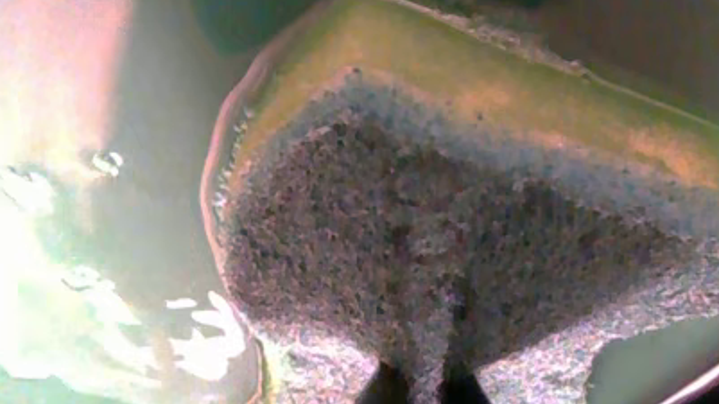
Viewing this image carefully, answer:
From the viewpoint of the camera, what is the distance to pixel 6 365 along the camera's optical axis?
0.414ft

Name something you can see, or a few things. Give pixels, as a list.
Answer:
- sponge [472, 203]

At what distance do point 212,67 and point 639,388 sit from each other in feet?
0.347

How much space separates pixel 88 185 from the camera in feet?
0.310

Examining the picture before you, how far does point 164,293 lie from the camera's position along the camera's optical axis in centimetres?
10.9

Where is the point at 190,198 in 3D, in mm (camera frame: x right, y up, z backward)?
(-26, 1, -95)

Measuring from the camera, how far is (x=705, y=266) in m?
0.068

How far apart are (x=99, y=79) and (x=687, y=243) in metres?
0.079

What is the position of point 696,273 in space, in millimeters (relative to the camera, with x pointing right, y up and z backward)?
(42, -9, -69)

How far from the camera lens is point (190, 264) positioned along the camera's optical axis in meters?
0.103

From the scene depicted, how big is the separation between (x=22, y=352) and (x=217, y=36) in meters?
0.083

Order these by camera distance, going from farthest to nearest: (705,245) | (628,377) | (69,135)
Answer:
(628,377), (69,135), (705,245)

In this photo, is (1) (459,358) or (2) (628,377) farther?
(2) (628,377)

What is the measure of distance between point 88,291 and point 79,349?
1.8cm

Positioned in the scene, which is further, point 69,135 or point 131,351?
point 131,351

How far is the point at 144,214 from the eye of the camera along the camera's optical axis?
0.098 m

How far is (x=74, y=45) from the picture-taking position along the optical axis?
79 millimetres

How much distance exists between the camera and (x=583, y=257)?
69 mm
